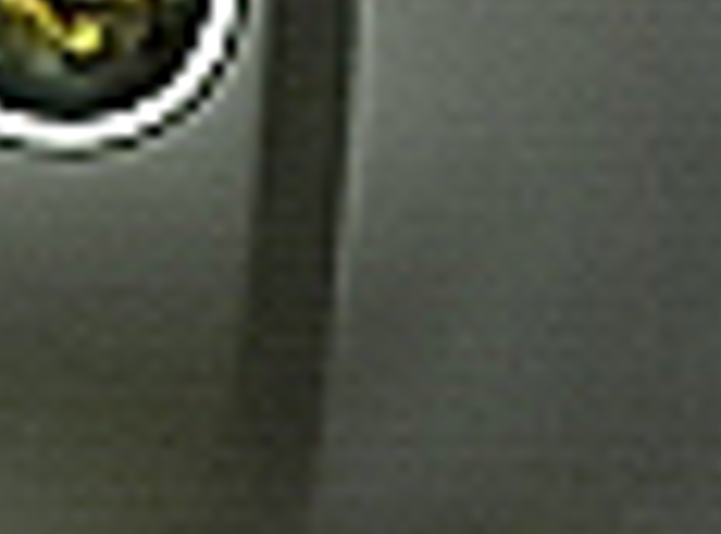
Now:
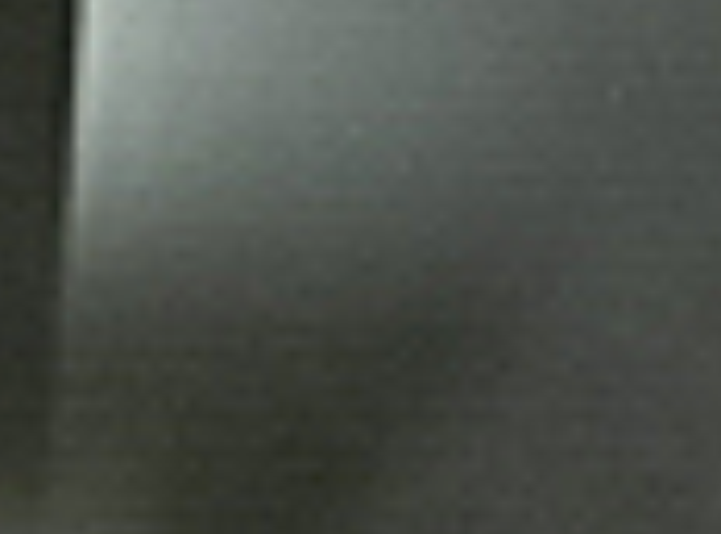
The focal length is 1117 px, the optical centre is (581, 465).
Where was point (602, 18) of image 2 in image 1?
[712, 129]
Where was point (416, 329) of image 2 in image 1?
[576, 376]
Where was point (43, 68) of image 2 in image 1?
[324, 190]
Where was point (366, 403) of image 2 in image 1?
[540, 435]
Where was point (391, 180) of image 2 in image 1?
[560, 261]
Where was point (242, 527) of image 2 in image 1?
out of view
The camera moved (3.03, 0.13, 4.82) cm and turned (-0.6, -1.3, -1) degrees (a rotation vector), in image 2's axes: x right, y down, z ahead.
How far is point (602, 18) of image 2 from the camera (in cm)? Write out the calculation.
Same point in image 1: (712, 129)
Lens distortion: small
With the camera's turn undone = (712, 129) rotated by (0.6, 1.3, 1) degrees = (744, 118)
Shift in x = 744 - 602 = 142 px
Pixels from centre = 744 - 581 = 163 px
Depth = (focal length * move right - pixels from centre * move ahead) / shift = (1117 * 3.03 - 163 * 4.82) / 142 = (3384.51 - 785.66) / 142 = 2598.85 / 142 = 18.3 cm
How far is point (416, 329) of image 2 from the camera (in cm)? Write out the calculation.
Same point in image 1: (576, 376)
Lens distortion: small
With the camera's turn undone = (576, 376) rotated by (0.6, 1.3, 1) degrees = (603, 364)
Shift in x = 603 - 416 = 187 px
Pixels from centre = 603 - 581 = 22 px
Depth = (focal length * move right - pixels from centre * move ahead) / shift = (1117 * 3.03 - 22 * 4.82) / 187 = (3384.51 - 106.04) / 187 = 3278.47 / 187 = 17.5 cm
